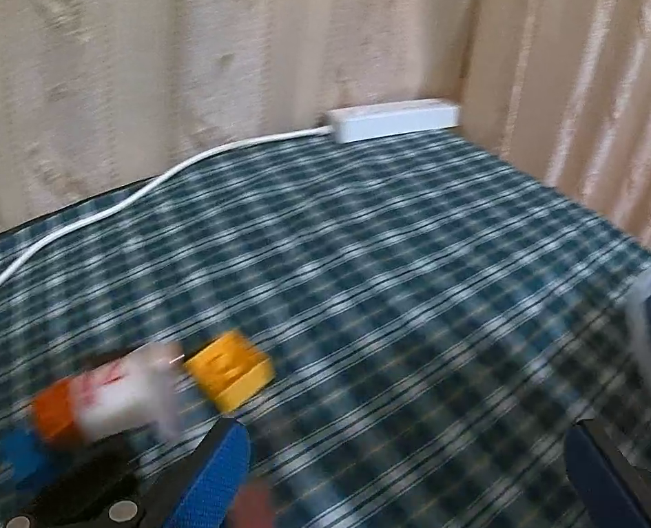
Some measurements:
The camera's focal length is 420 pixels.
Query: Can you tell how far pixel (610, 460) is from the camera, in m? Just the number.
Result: 0.070
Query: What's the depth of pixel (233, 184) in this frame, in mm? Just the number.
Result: 407
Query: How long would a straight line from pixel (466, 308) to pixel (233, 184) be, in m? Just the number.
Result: 0.256
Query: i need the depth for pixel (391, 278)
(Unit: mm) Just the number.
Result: 295
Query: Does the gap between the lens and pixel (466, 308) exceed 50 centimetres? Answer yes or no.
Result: No.
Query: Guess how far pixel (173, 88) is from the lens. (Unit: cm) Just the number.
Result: 36.8
